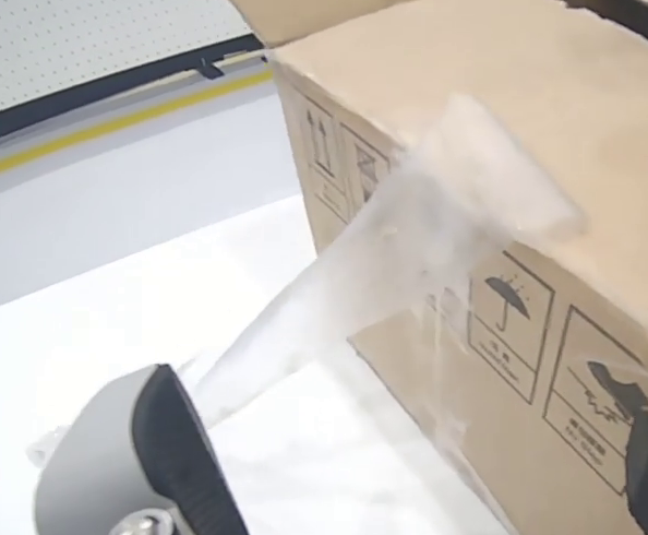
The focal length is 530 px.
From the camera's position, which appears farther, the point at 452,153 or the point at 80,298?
the point at 80,298

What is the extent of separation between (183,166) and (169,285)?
5.065ft

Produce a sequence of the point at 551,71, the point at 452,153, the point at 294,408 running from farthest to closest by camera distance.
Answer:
the point at 294,408 → the point at 551,71 → the point at 452,153

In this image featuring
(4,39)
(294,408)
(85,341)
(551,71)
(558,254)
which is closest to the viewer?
(558,254)

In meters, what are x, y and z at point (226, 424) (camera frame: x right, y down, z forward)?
(-0.055, 0.086, 0.294)

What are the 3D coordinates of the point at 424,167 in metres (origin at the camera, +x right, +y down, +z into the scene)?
(0.029, -0.029, 0.156)

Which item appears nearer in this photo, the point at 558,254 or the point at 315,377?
the point at 558,254

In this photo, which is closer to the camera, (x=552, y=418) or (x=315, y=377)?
(x=552, y=418)

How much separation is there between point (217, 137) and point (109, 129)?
1.410 ft

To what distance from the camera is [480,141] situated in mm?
153

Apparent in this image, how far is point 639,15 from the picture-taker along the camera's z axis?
0.288m

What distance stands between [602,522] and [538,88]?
5.61 inches

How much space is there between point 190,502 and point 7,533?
0.232 meters

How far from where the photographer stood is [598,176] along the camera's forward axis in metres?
0.136

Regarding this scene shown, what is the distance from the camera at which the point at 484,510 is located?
22.3 centimetres

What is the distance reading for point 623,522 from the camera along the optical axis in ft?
0.414

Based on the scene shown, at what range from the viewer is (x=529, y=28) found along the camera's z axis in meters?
0.217

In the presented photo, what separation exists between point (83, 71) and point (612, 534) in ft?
7.675

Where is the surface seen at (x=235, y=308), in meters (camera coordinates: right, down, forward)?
(-0.059, 0.028, 0.367)

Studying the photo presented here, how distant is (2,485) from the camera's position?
291 millimetres

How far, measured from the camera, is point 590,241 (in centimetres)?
12.0

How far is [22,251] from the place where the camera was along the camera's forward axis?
64.53 inches

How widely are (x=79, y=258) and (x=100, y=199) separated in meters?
0.288
